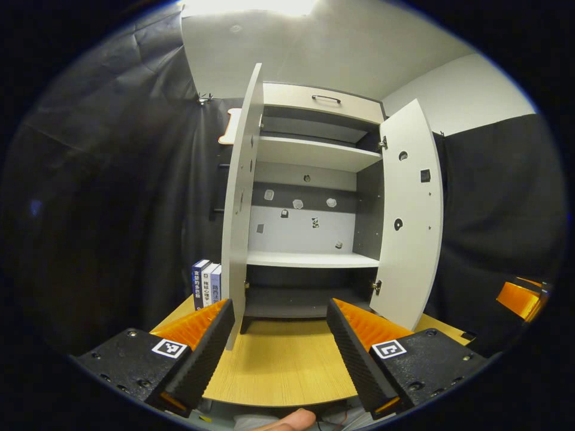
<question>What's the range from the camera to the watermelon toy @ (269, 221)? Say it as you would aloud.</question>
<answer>watermelon toy not found</answer>
<question>Please determine how far apart the surface at (372, 94) and the white double-door shoe cabinet @ (312, 197) are. Say it as you would aloud.</question>
<answer>two hundred twenty-nine centimetres</answer>
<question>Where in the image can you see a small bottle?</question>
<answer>small bottle not visible</answer>
<question>In this picture, how far from the camera is the surface at (285, 116)? Say it as you would aloud.</question>
<answer>sixty-six centimetres</answer>
